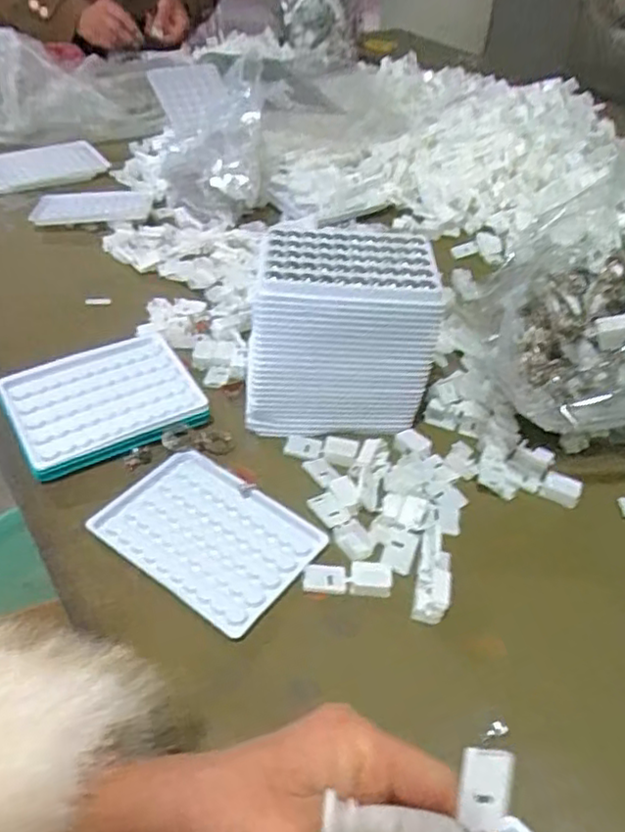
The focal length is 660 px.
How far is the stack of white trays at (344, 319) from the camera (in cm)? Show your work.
Opposite edges: (340, 227), (340, 434)
Physical size ≈ 15.7 cm
Size in the image = 434 − 227 = 207 px
Depth = focal length × physical size / size in the image = 660 × 15.7 / 207 = 50.1 cm
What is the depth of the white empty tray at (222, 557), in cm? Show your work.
Opposite edges: (136, 482), (283, 594)
Physical size ≈ 12.2 cm
Size in the image = √((283 − 136)² + (594 − 482)²) = 185 px
Depth = focal length × physical size / size in the image = 660 × 12.2 / 185 = 43.5 cm
